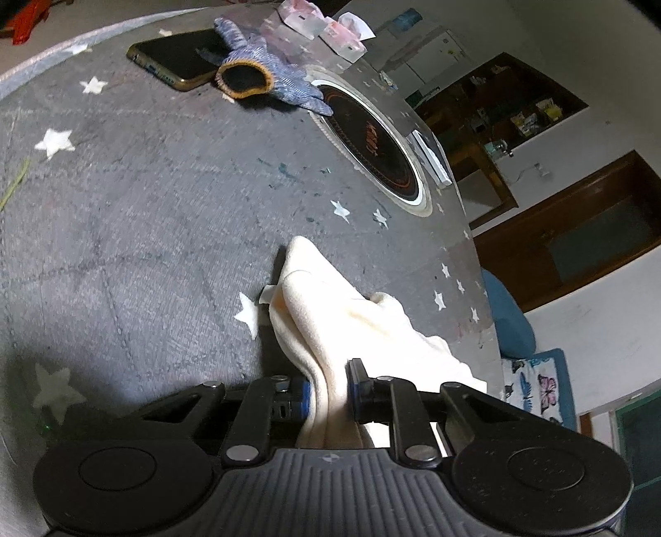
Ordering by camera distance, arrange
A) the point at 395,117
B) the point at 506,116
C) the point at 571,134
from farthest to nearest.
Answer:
the point at 506,116 > the point at 571,134 > the point at 395,117

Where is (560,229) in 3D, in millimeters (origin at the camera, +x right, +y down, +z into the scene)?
(1933, -520, 2034)

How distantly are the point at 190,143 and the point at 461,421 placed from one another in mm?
215

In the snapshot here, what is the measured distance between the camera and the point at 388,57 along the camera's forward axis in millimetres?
3503

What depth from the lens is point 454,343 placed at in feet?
1.109

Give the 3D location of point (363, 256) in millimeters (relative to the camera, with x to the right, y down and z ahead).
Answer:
(27, -30, 267)

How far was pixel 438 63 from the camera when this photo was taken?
3.252 metres

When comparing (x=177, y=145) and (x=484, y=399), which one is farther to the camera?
(x=177, y=145)

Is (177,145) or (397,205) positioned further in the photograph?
(397,205)

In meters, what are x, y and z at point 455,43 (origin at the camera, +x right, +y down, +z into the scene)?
(1.705, -3.410, 2.935)

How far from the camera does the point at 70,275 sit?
98 millimetres

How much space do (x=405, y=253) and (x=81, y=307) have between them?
1.004 ft

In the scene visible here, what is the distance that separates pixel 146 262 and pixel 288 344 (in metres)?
0.082

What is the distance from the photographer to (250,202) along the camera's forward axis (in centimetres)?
19.6

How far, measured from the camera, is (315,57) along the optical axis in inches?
17.78

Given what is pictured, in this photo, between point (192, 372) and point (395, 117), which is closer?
point (192, 372)

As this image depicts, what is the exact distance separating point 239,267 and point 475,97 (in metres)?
4.767

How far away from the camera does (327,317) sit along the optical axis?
15.4 cm

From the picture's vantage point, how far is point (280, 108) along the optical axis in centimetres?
27.7

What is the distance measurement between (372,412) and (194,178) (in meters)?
0.165

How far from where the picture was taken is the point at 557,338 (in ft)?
5.048

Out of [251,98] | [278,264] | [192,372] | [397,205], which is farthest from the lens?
[397,205]

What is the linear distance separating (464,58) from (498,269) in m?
3.491
